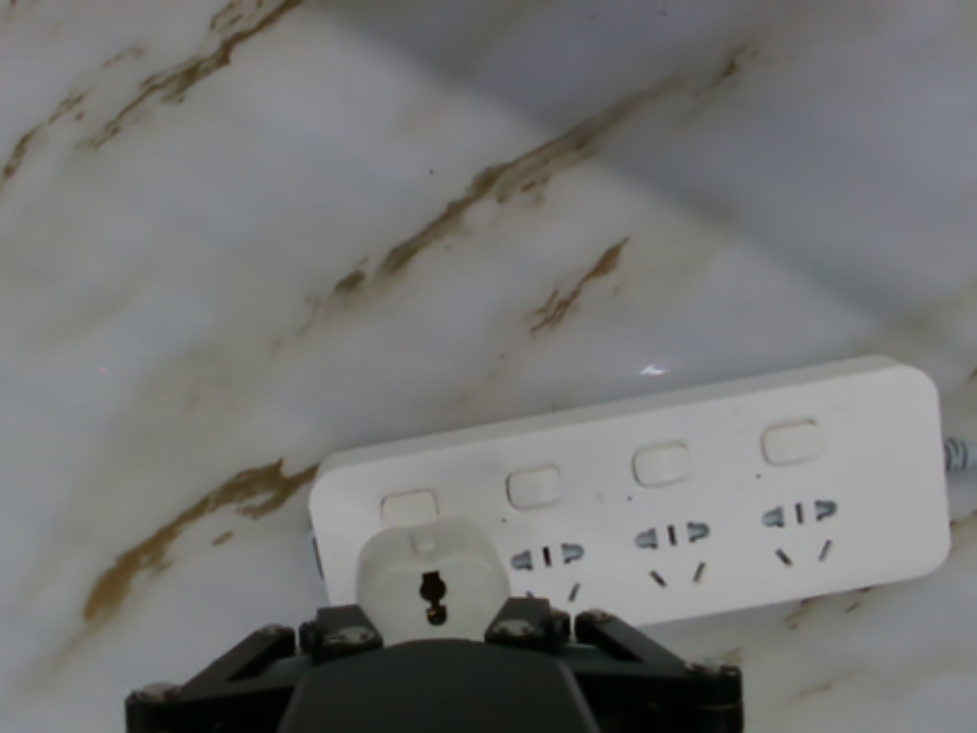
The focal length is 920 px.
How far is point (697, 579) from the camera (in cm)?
31.2
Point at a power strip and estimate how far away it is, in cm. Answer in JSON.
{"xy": [735, 495], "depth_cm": 30.6}
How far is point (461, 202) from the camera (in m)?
0.32
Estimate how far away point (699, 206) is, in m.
0.32
